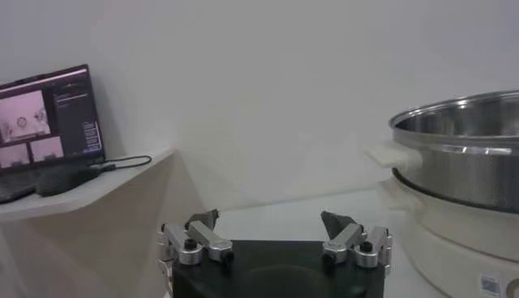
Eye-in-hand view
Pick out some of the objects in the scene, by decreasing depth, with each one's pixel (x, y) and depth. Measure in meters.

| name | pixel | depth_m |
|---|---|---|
| black laptop | [47, 121] | 0.733 |
| black computer mouse | [60, 180] | 0.465 |

